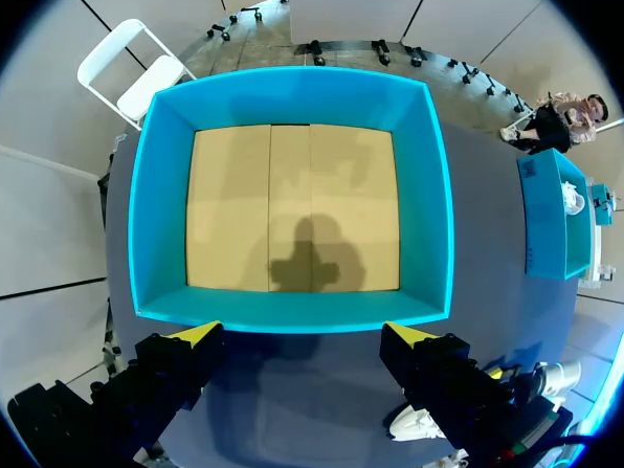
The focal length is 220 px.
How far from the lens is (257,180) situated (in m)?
0.338

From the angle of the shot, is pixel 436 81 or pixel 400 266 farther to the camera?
pixel 436 81

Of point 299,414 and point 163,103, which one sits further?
point 299,414

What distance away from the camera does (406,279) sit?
0.318 m

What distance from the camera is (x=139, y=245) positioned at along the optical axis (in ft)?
0.687

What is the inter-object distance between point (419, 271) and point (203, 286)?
1.100 feet

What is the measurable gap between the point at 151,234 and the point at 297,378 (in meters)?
0.335

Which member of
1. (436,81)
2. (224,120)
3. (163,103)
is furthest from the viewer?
(436,81)

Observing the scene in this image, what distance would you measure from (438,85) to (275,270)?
1.827 metres

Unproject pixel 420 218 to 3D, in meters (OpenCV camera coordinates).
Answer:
(0.149, -0.022, 0.278)

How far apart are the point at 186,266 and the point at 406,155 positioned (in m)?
0.400

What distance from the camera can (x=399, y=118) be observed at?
0.304 meters

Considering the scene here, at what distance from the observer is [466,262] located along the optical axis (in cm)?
35.7

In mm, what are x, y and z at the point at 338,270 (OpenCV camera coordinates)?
(42, 57, 340)

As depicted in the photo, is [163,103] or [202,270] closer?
[163,103]

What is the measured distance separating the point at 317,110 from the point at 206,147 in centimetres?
19.8

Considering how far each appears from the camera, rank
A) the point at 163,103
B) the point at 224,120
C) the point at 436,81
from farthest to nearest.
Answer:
the point at 436,81 > the point at 224,120 > the point at 163,103

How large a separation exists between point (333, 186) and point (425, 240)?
162mm

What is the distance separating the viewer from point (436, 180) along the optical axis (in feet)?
0.755

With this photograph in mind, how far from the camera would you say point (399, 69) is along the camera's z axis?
47.41 inches

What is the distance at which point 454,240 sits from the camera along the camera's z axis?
0.357 meters

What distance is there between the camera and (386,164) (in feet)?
1.147

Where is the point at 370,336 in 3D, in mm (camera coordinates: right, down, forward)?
(101, 175, 343)
